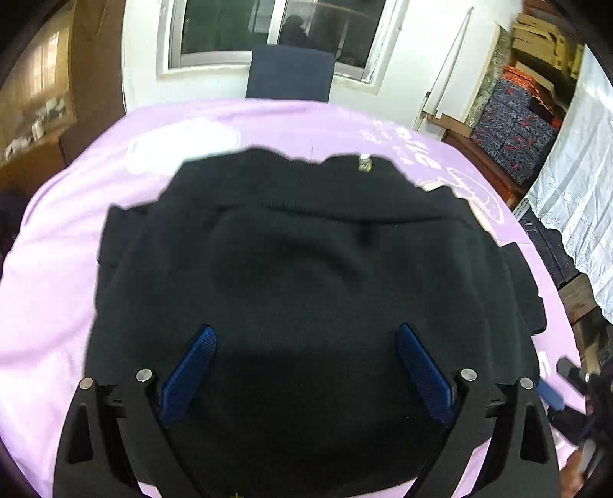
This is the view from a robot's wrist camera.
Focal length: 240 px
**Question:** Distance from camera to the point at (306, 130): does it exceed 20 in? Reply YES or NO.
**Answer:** NO

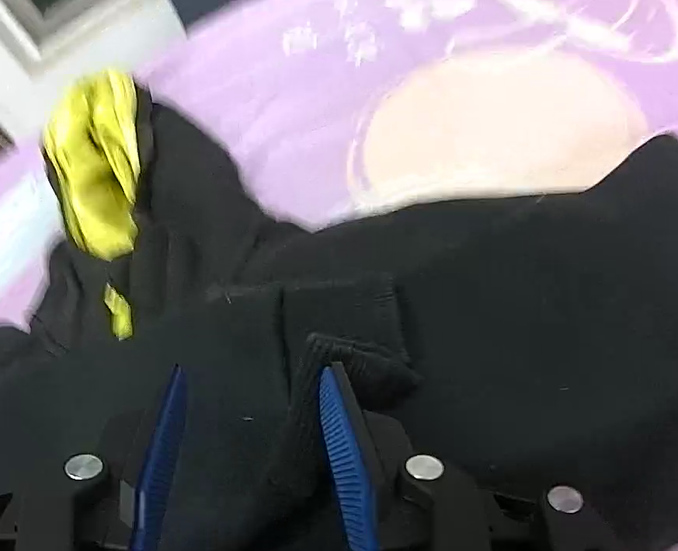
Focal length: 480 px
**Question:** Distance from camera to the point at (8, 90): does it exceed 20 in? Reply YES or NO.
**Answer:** YES

